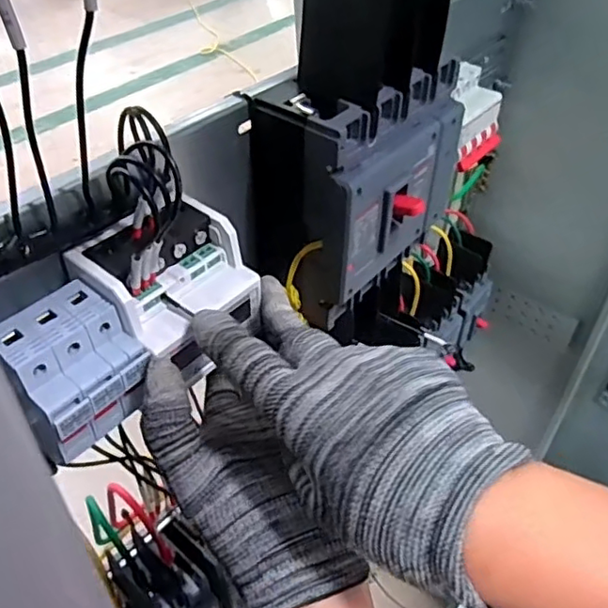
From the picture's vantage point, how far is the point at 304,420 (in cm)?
23.5

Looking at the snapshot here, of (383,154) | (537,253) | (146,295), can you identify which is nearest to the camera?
(146,295)

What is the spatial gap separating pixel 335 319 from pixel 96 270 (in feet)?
0.64

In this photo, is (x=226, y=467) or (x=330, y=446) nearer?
(x=330, y=446)

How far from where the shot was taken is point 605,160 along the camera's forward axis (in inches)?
26.18

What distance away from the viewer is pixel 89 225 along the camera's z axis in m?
0.30

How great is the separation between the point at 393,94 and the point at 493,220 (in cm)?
48.6

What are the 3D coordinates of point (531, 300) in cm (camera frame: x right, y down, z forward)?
(30.9, -0.6, 82.6)

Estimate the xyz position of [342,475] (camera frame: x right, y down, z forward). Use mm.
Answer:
(14, 64, 232)

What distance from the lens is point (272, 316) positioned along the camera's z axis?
0.33 metres

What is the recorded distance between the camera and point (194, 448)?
289 mm

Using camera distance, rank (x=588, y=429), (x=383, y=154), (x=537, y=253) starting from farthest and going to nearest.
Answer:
(x=588, y=429) → (x=537, y=253) → (x=383, y=154)

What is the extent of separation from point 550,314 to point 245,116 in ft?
1.95

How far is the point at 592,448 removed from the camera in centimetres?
103.0

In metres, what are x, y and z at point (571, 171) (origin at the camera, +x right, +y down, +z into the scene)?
(0.316, -0.157, 0.704)

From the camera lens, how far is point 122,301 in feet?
0.94

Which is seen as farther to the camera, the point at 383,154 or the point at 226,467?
the point at 383,154

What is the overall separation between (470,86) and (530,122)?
0.873 feet

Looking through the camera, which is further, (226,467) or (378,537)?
(226,467)

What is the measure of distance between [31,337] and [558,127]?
2.055ft

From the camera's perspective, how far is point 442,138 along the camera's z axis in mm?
421

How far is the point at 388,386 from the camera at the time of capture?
0.796 feet

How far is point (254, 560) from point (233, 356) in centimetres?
9.2
